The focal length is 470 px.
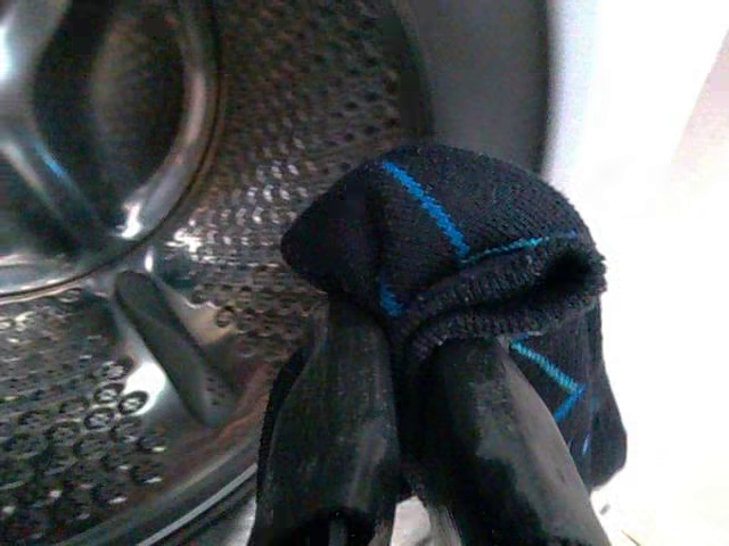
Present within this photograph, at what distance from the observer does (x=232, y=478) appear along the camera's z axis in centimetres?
30.3

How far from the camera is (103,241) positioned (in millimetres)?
485

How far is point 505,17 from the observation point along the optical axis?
148 mm

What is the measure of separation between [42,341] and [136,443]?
0.16 m

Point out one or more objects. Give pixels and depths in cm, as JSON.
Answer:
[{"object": "dark sock", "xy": [457, 245], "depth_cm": 7.1}, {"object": "perforated steel drum", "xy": [172, 274], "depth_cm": 46.6}]

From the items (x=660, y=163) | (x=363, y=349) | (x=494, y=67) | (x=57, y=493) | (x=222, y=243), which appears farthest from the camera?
(x=222, y=243)

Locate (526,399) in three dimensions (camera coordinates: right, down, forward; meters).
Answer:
(0.021, 0.017, 0.062)

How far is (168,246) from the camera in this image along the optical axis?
481mm

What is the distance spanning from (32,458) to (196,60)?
1.226 ft

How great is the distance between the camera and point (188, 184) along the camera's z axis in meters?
0.49

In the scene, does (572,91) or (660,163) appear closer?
(572,91)

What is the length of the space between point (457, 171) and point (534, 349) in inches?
1.30

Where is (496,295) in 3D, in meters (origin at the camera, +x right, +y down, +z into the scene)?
(0.019, 0.003, 0.068)

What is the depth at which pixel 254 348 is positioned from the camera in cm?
39.9

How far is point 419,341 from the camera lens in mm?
68

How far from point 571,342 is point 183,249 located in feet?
1.49

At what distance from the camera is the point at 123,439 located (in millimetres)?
350

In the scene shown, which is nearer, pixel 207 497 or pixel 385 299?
pixel 385 299
